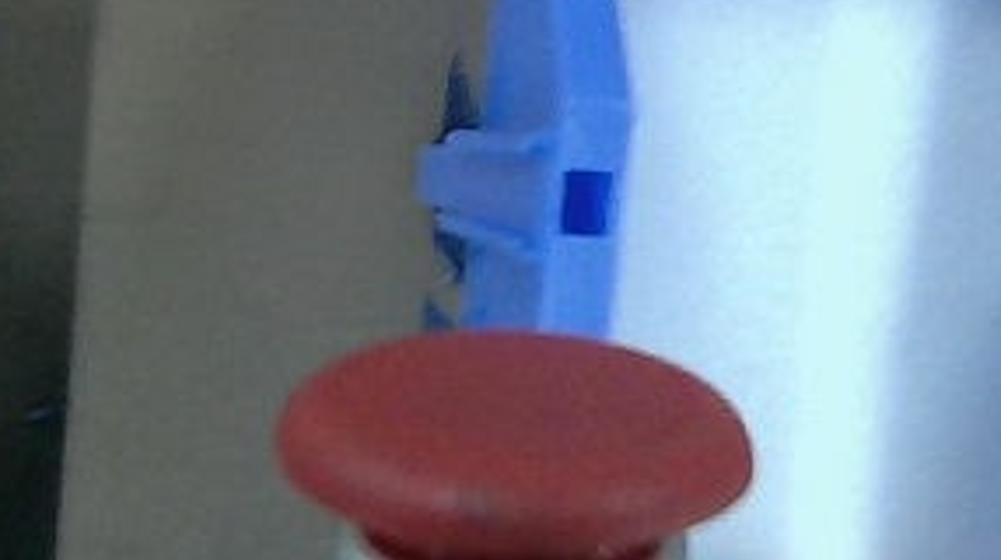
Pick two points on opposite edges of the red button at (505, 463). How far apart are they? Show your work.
Real size ≈ 3.8 cm
Opposite edges: (285, 463), (750, 463)
Size in pixels = 750 − 285 = 465 px
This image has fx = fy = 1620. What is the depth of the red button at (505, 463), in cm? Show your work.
Depth = focal length × real size / size in pixels = 1620 × 3.8 / 465 = 13.2 cm
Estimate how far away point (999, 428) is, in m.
0.37
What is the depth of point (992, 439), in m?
0.37
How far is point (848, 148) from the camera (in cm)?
36.7
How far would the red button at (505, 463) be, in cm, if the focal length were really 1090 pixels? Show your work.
Depth = focal length × real size / size in pixels = 1090 × 3.8 / 465 = 8.9 cm
